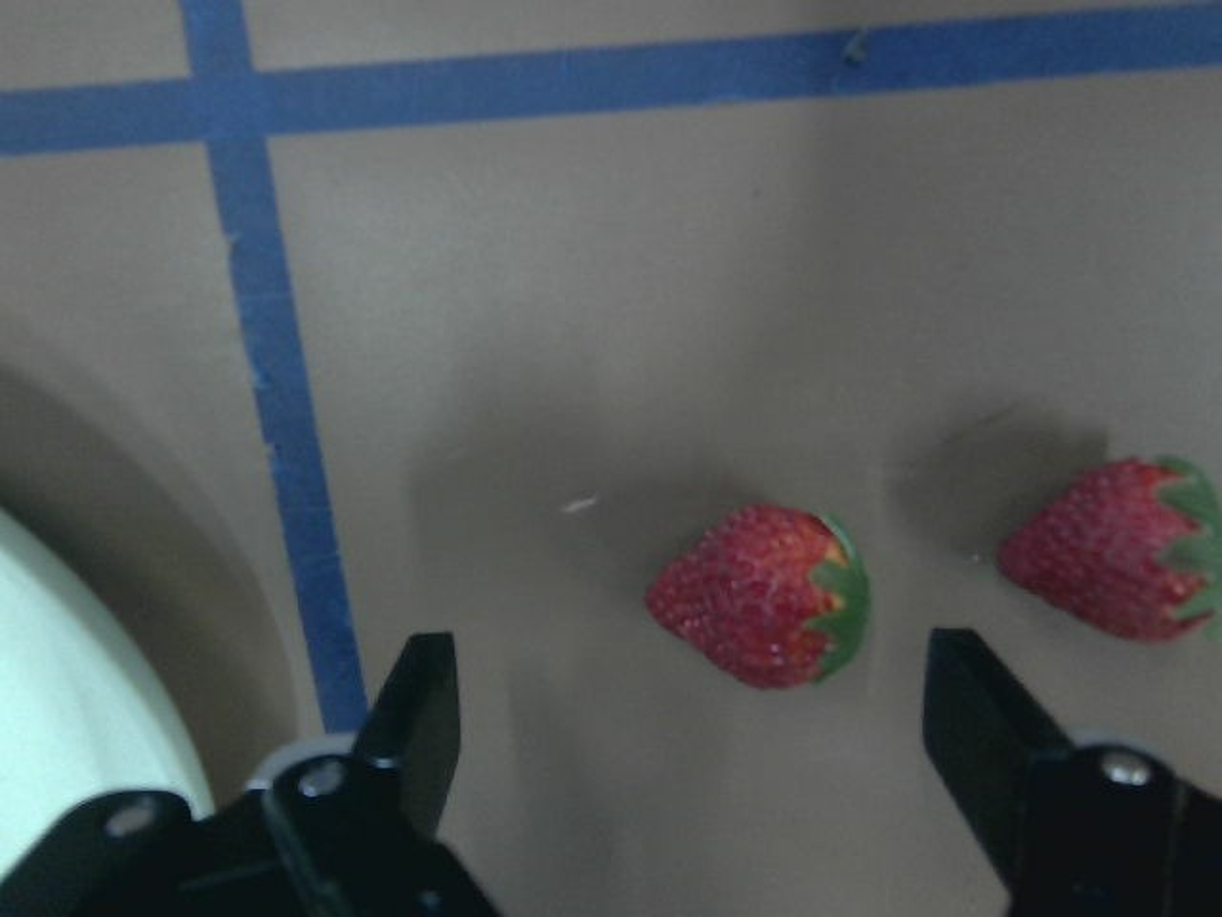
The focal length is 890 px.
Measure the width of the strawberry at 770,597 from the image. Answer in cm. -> 3.2 centimetres.
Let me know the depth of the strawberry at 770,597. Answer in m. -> 0.145 metres.
